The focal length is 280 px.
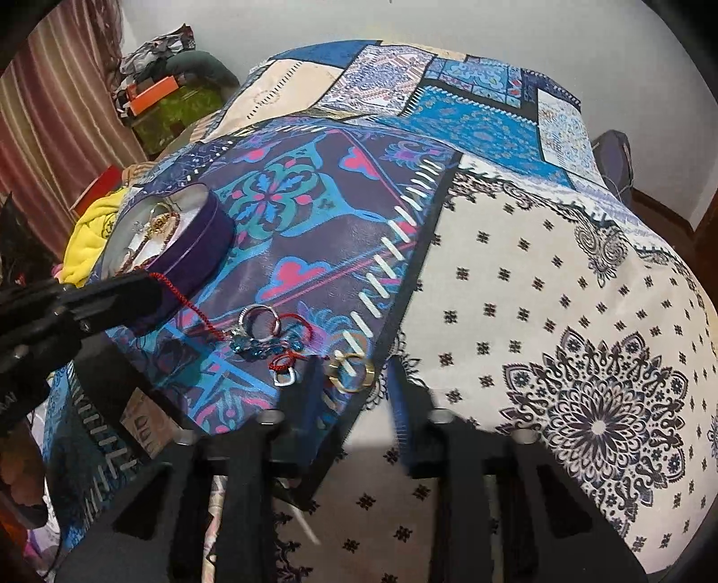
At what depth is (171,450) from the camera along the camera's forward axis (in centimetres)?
5.6

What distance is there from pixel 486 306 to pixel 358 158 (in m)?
0.125

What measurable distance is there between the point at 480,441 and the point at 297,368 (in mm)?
87

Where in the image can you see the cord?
(184,300)

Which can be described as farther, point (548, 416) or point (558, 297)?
point (558, 297)

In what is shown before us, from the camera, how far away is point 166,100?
93.7 centimetres

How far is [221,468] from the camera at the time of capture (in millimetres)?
61

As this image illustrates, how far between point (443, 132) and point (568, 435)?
35.9cm

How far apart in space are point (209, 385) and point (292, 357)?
47 mm

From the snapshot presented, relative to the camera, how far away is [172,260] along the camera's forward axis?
0.418 ft

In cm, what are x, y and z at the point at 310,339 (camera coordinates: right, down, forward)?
(-1.9, 2.1, 13.2)

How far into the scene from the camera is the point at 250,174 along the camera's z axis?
7.33 inches

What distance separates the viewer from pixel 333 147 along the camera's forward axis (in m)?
0.182

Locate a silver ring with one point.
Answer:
(261, 324)

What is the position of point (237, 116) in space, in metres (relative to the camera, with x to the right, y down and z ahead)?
(-0.213, -0.340, 0.410)

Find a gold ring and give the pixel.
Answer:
[352,372]

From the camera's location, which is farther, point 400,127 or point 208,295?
point 400,127

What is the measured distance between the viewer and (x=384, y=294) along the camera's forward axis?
133 mm

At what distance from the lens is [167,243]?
14.2 cm

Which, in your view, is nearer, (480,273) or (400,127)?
(480,273)
